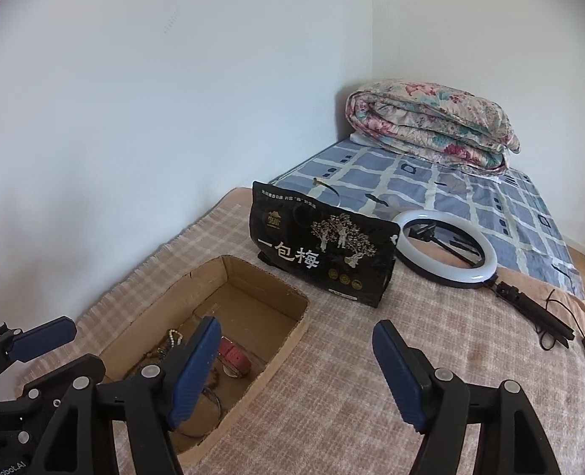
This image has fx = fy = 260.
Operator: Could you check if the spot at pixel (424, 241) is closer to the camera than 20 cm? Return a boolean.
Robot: False
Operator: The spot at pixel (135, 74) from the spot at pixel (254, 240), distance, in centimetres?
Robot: Roughly 37.4 cm.
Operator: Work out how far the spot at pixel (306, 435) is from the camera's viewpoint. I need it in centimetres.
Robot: That's 22.7 cm.
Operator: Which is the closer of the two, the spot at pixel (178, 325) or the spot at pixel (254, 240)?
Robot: The spot at pixel (178, 325), I think.
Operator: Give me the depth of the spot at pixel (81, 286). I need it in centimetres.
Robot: The camera is 35.1 cm from the spot at pixel (81, 286).
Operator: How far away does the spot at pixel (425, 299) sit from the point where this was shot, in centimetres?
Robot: About 37.7 cm.
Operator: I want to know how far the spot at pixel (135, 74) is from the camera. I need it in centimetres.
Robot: 32.1 cm.
